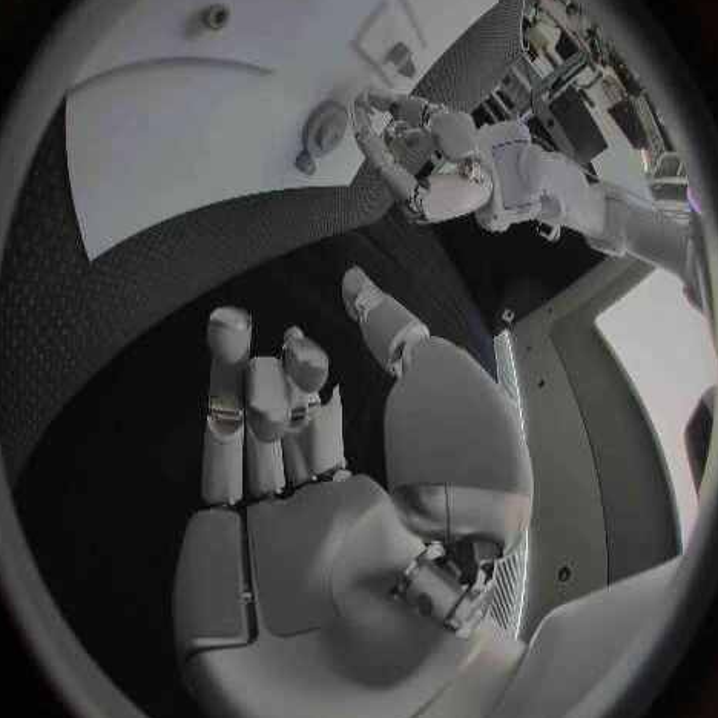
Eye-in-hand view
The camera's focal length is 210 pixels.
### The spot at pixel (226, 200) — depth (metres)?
Around 0.162 metres.

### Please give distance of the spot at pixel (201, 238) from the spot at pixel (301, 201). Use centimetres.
They're about 16.1 centimetres apart.

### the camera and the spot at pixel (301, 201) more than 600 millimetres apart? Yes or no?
No

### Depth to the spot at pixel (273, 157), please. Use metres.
About 0.163 metres.

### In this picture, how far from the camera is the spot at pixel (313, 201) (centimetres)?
It's roughly 30.2 centimetres from the lens.

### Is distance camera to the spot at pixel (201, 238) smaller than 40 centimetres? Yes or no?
Yes

